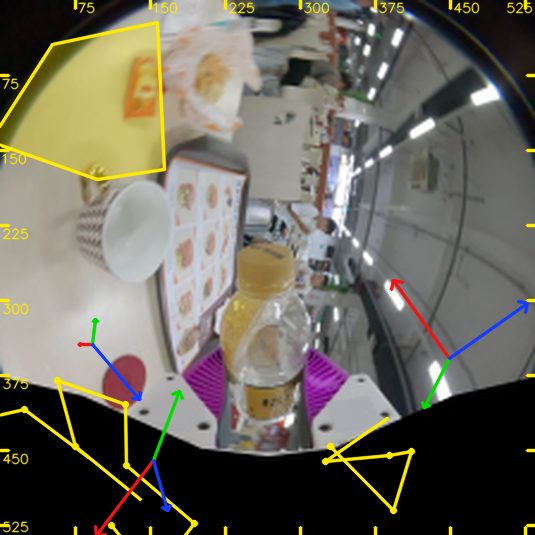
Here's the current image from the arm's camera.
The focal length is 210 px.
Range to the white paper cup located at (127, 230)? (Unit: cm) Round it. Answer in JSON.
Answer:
{"answer_cm": 14}
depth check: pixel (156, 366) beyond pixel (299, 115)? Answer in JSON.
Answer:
{"answer": false}
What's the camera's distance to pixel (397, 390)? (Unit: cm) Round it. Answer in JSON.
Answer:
{"answer_cm": 269}
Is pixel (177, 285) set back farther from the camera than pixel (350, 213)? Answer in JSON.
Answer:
{"answer": false}
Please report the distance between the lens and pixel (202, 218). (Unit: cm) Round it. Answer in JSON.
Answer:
{"answer_cm": 32}
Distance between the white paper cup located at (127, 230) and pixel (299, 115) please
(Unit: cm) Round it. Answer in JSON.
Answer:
{"answer_cm": 61}
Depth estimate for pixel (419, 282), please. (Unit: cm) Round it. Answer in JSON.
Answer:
{"answer_cm": 365}
